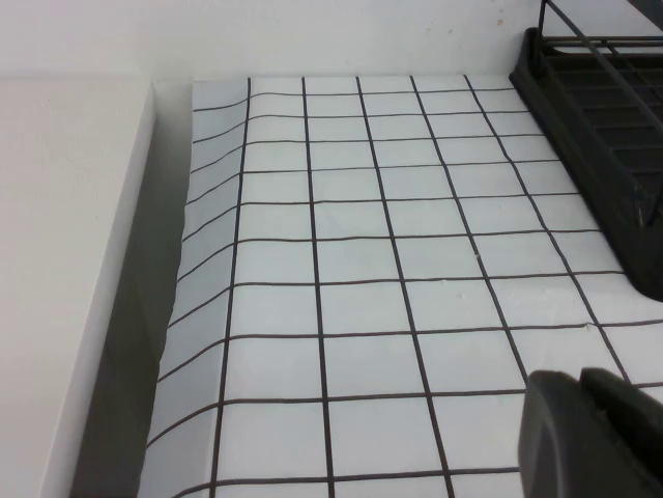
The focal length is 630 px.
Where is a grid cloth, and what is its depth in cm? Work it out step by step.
Position in the image: (397, 253)
Opposite edges: (177, 286), (631, 286)
Span in the image = 631 - 177 = 454 px
Actual span ~ 27.6 cm
Depth = focal length * actual span / span in the image = 630 * 27.6 / 454 = 38.3 cm
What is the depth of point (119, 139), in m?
0.48
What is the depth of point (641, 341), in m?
0.35
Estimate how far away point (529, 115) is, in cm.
53.9
